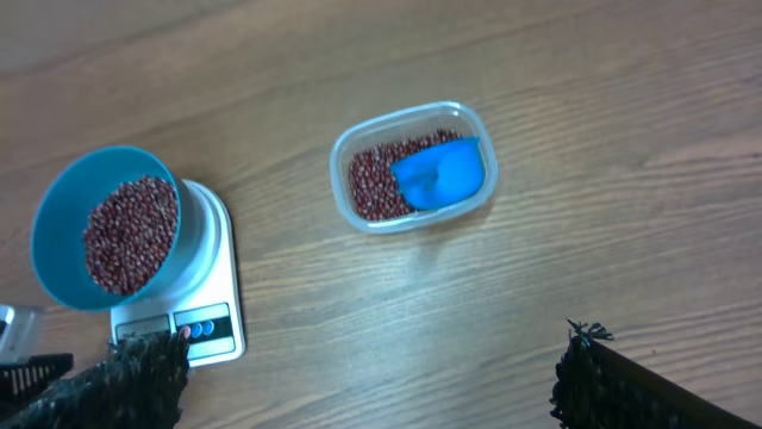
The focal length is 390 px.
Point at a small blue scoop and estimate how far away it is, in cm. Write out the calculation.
Position in the image: (441, 173)
Edges: (400, 189), (481, 162)
Apparent size = √((481 - 400)² + (189 - 162)²) = 85 px
Physical size ≈ 8.0 cm
Depth = focal length × physical size / apparent size = 390 × 8.0 / 85 = 36.7 cm
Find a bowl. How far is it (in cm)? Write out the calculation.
Position in the image: (411, 123)
Edges: (333, 189), (492, 146)
Apparent size = √((492 - 333)² + (189 - 146)²) = 165 px
Physical size ≈ 16.1 cm
Depth = focal length × physical size / apparent size = 390 × 16.1 / 165 = 38.1 cm
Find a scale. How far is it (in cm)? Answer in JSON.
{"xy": [199, 305], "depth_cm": 43.2}
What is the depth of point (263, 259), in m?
0.456
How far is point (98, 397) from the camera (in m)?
0.065
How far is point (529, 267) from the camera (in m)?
0.410
